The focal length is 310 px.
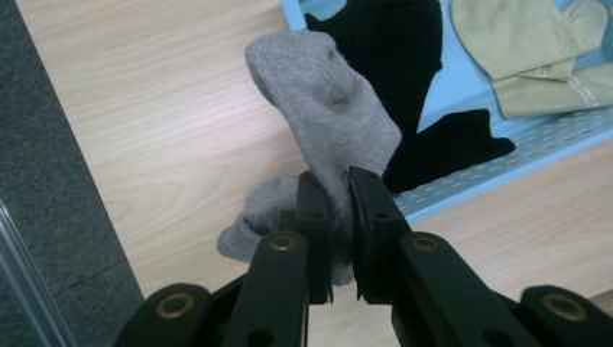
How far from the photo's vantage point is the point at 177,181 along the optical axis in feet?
0.919

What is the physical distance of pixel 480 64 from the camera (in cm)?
28.3

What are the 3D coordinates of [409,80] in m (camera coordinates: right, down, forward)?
(0.094, -0.083, 0.279)

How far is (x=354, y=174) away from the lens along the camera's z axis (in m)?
0.103

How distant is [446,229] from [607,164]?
0.179 metres

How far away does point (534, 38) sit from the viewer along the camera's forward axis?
27.5cm

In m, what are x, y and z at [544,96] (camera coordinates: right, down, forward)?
(0.215, -0.069, 0.279)

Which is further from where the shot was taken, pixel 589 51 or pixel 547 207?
pixel 547 207

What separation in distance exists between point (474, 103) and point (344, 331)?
252mm

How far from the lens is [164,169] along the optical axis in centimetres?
27.9

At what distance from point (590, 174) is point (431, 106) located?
18.2 cm

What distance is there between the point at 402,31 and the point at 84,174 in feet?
3.332

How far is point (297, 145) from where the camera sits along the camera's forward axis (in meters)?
0.286

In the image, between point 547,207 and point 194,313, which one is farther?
point 547,207

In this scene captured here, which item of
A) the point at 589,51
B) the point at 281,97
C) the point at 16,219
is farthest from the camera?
the point at 16,219

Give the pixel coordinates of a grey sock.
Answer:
[326,117]

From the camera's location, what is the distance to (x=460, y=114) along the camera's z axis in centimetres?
28.7

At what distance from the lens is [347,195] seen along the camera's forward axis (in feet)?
0.331
